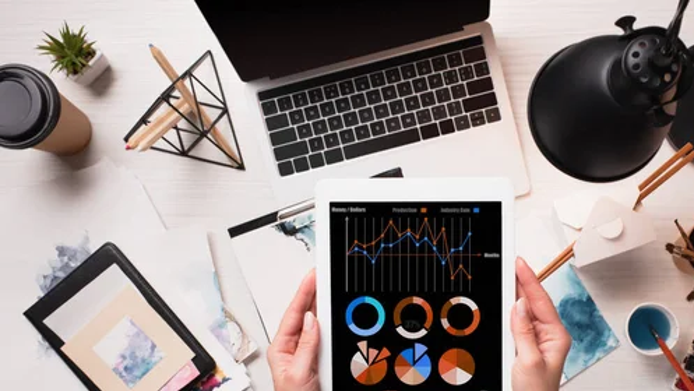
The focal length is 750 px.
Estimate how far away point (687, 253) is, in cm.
77.2
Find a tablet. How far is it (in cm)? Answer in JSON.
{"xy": [416, 319], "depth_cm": 72.3}
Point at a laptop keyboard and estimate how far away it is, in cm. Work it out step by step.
Location: (379, 106)
Opposite edges: (270, 134), (490, 78)
Span in the image = √((490 − 270)² + (134 − 78)²) = 227 px
Physical span ≈ 24.2 cm
Distance = focal length × physical span / span in the image = 750 × 24.2 / 227 = 80.0 cm
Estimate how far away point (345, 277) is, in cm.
71.5
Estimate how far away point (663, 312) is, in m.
0.778
